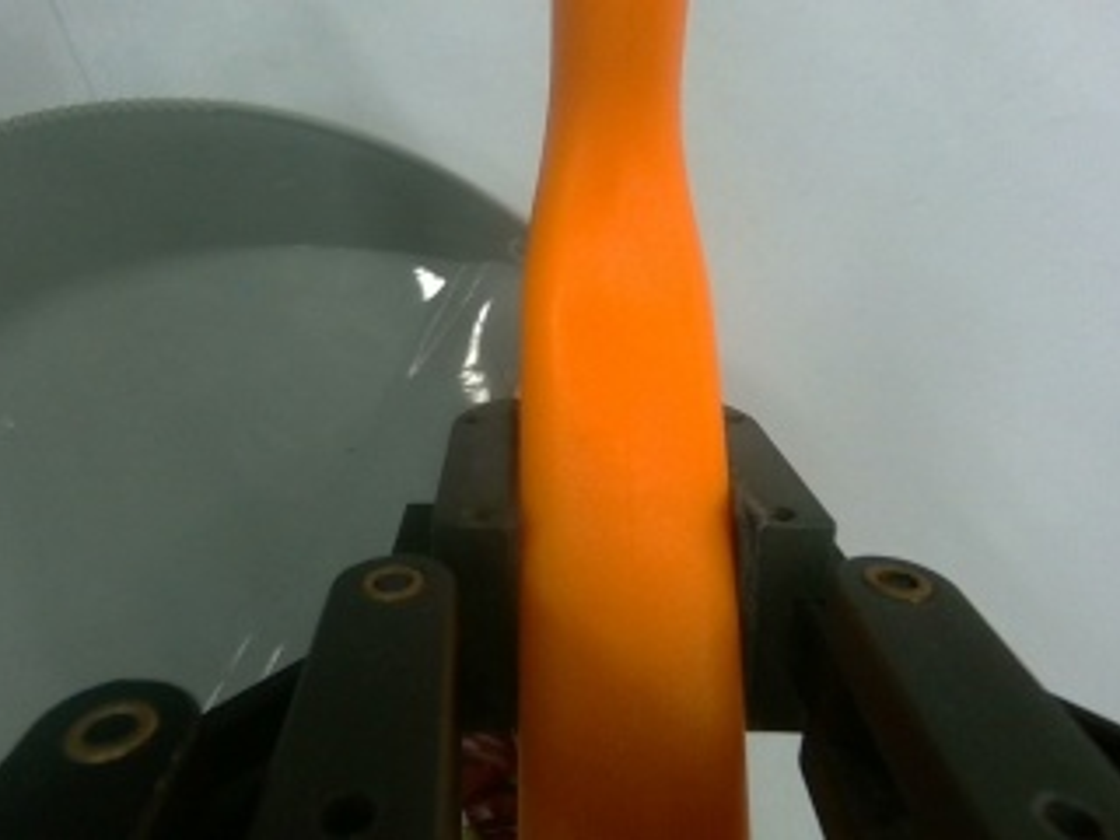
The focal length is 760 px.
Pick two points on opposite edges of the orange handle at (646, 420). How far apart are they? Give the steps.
Physical span ≈ 2.3 cm
Edges: (523, 420), (722, 420)
Span in the image = 722 − 523 = 199 px
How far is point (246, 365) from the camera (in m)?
0.18
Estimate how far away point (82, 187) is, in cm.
16.7
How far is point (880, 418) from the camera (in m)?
0.17
